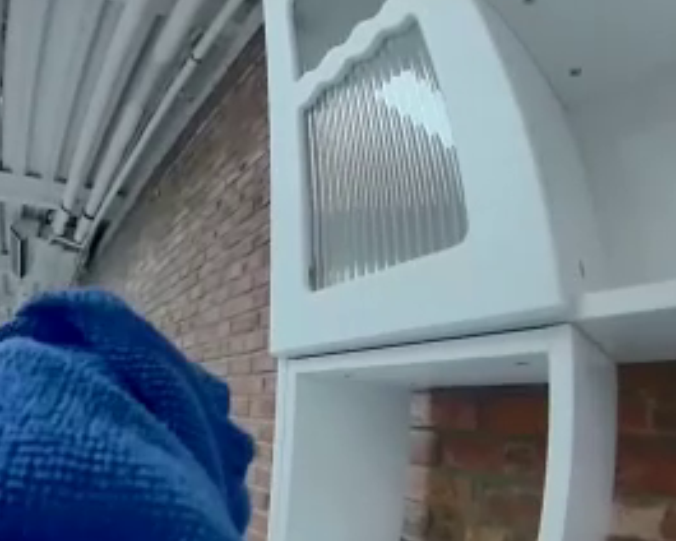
The spot at pixel [292, 429] has a depth from the camera of 40.7 cm.
The spot at pixel [353, 419] has a depth from the camera of 47.9 cm.
The spot at pixel [57, 108] has a depth from the camera of 199.5 cm.
The spot at pixel [325, 414] has a depth from the camera of 44.6 cm.
